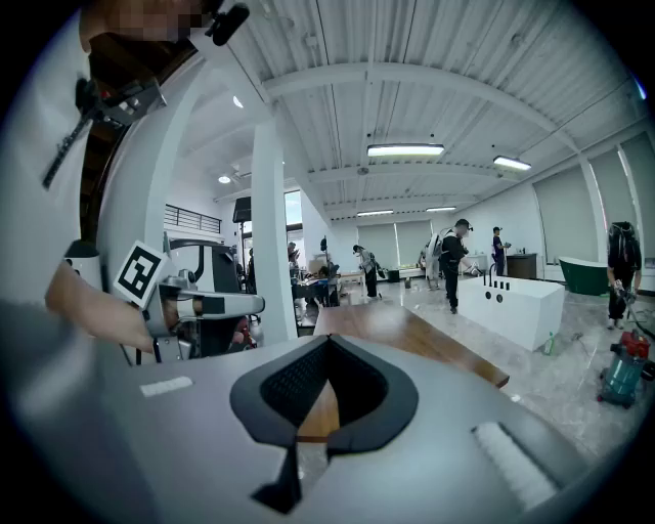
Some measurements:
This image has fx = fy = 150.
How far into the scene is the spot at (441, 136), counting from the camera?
The z-distance from the camera to the spot at (441, 136) is 1.72 meters.

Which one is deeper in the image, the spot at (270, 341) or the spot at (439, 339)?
Of the spot at (439, 339) and the spot at (270, 341), the one farther from the camera is the spot at (270, 341).

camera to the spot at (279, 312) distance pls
The spot at (279, 312) lies at roughly 1.23 meters from the camera.

